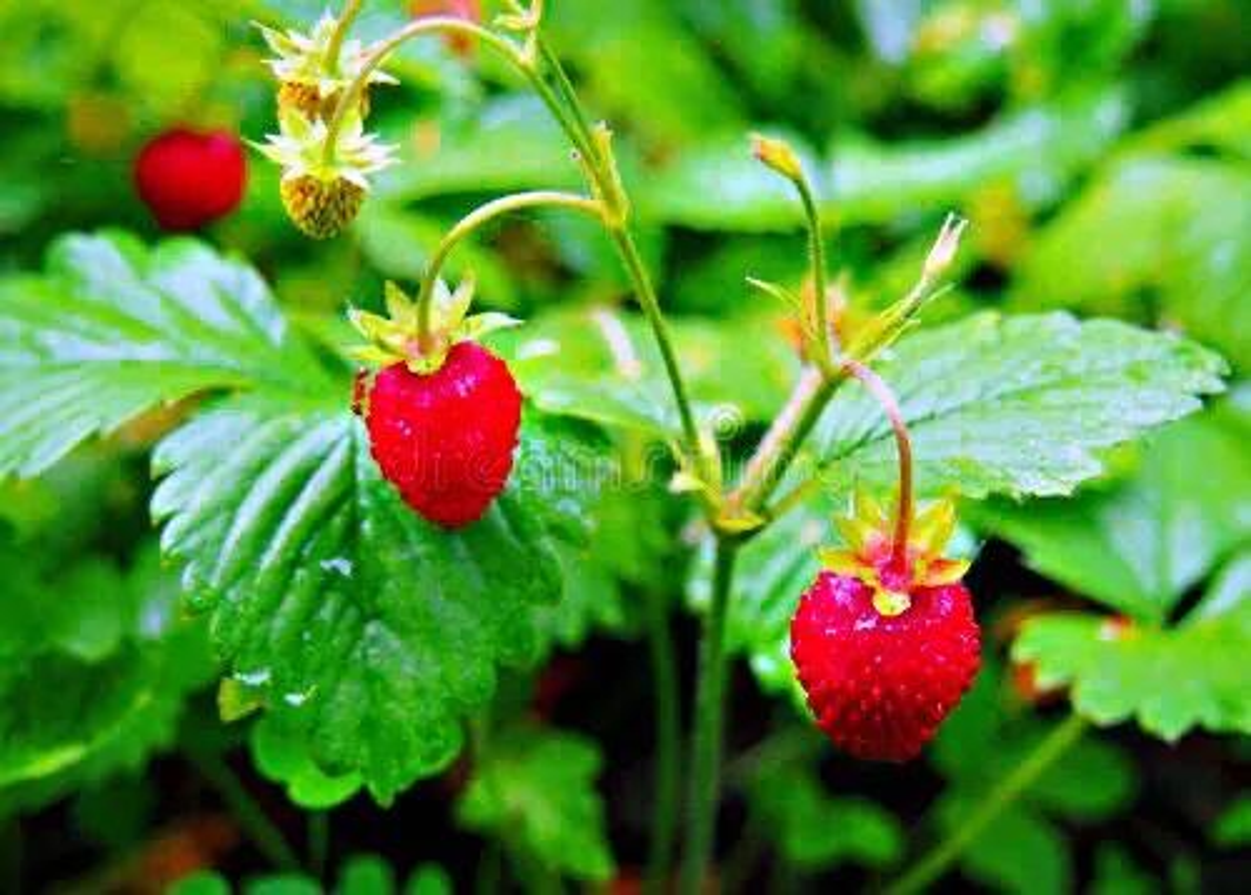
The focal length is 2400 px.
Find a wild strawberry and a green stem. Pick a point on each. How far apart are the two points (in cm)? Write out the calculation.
Wild strawberry: at (886, 621), depth ≈ 17.0 cm
Green stem: at (616, 231), depth ≈ 17.5 cm
Gap across the image ≈ 3.4 cm
Depth gap = 17.5 - 17.0 = 0.5 cm
Distance = sqrt(gap across the image^2 + depth gap^2) = sqrt(3.4^2 + 0.5^2) = 3.4 cm
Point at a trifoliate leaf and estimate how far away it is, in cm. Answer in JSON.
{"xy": [364, 576], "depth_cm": 18.3}
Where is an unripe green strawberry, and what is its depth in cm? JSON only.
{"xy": [321, 203], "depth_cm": 17.0}
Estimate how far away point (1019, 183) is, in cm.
31.9
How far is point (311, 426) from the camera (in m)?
0.19
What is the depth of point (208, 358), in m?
0.21
